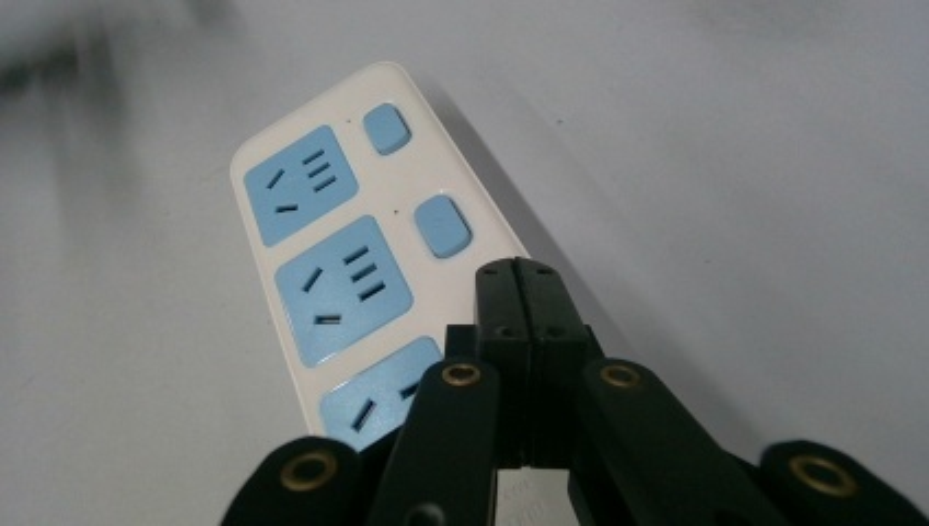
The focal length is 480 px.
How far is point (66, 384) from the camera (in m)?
0.185
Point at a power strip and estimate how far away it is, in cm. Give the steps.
Pixel: (375, 224)
Edges: (272, 317), (478, 180)
Span in pixels = √((478 - 272)² + (317 - 180)²) = 247 px
Real span ≈ 7.0 cm
Distance = focal length · real span / span in pixels = 480 · 7.0 / 247 = 13.6 cm
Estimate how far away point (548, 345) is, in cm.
7.4
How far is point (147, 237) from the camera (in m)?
0.205
